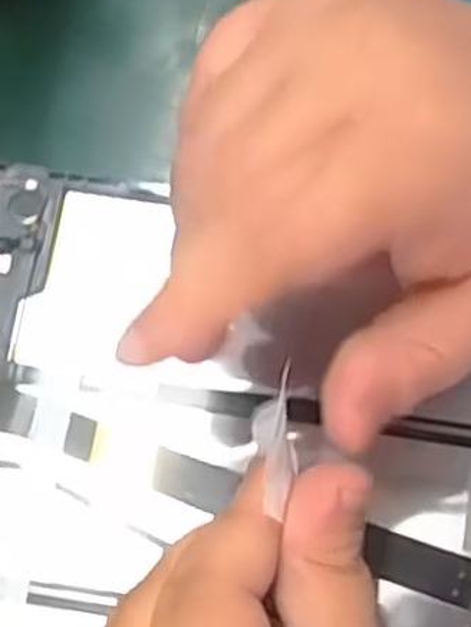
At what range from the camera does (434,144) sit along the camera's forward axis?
173 mm

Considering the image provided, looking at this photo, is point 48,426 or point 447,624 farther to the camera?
point 48,426

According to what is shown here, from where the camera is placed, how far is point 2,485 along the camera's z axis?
0.247 metres

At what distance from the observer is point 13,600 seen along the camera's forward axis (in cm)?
23.5

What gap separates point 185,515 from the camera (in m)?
0.242

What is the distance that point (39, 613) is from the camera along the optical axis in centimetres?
23.4

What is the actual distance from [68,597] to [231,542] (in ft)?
0.276

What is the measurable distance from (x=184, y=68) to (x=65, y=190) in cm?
9.8

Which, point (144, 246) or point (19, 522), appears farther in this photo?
point (144, 246)

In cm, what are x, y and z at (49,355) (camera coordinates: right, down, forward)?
(-5.2, 1.3, 26.0)

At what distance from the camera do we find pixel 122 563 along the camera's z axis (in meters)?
0.239

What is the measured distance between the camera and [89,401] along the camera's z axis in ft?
0.841

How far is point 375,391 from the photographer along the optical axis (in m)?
0.182

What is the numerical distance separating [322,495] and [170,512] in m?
0.075

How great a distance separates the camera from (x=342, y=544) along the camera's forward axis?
17.9 cm

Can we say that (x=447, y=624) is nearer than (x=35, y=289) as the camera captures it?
Yes

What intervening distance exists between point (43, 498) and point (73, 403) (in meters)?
0.028

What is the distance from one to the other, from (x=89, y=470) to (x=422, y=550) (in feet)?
0.304

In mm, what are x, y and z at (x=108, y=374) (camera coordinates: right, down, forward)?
(-36, 18, 259)

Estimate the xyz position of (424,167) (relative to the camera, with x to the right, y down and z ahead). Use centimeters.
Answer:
(3.4, -2.6, 17.1)

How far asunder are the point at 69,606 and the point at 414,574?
92mm
